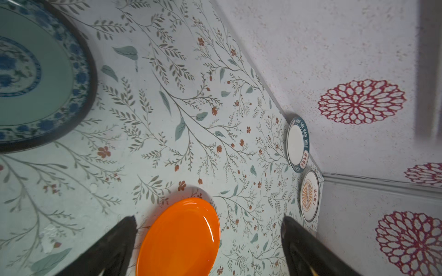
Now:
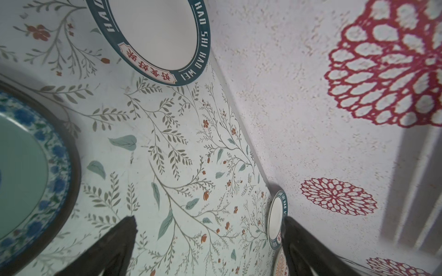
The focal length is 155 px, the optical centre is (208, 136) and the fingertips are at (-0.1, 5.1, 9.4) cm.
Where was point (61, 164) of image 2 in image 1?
[79, 60]
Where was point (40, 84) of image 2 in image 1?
out of view
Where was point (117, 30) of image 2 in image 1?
out of view
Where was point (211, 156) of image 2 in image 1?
[213, 74]
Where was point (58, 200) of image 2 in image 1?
[84, 88]
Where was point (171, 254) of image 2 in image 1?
[190, 156]
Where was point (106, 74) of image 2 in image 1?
out of view
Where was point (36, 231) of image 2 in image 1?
[74, 109]
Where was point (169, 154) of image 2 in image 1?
[170, 67]
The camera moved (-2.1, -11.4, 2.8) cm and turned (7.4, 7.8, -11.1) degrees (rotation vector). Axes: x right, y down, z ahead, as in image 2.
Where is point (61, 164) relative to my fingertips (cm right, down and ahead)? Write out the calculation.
Same point in image 1: (79, 60)
Lens distortion: small
Corrected for the turn = (79, 60) rotated by (-7.4, -7.8, 11.1) degrees = (67, 50)
Disparity in y = 50 - 164 = -114 px
Pixels from centre = 50 - 136 = -86 px
Depth = (focal length * move down - pixels from centre * move ahead) / disparity = (155 * (-11.4) - (-86) * 2.8) / (-114) = (-1767 - (-240.8)) / (-114) = -1526.2 / (-114) = 13.4 cm
Right of the camera ≈ -12.7 cm
Down from the camera ≈ 2.2 cm
From the fingertips = (right, down, depth) - fingertips = (-12.7, 2.2, 13.4) - (-0.1, 5.1, 9.4) = (-12.6, -2.9, 4.0) cm
Would closing now pinch that exact spot? no
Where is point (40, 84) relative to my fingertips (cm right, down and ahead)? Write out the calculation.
Same point in image 1: out of view, so can't triangulate
Depth ≈ 13.9 cm
Right of the camera ≈ -15.1 cm
Down from the camera ≈ -4.4 cm
From the fingertips = (right, down, depth) - fingertips = (-15.1, -4.4, 13.9) - (-0.1, 5.1, 9.4) = (-15.0, -9.5, 4.5) cm
Would closing now pinch that exact spot? no
